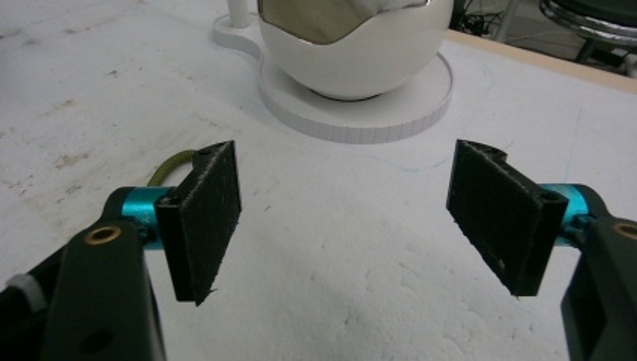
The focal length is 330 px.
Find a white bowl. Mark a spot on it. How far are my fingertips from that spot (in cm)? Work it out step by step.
Where the fingertips would meet: pixel (343, 199), depth ≈ 11.2 cm
White bowl: pixel (355, 68), depth ≈ 20.3 cm
Ahead = object depth - fingertip depth = 20.3 - 11.2 = 9.1 cm
Right of the fingertips ≈ 1.4 cm
Down from the fingertips ≈ -7.6 cm
Distance = √(ahead² + right² + down²) = √(9.1² + 1.4² + (-7.6)²) = 11.9 cm
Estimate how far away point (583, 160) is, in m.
0.23
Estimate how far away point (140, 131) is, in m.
0.25
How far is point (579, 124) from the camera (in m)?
0.26
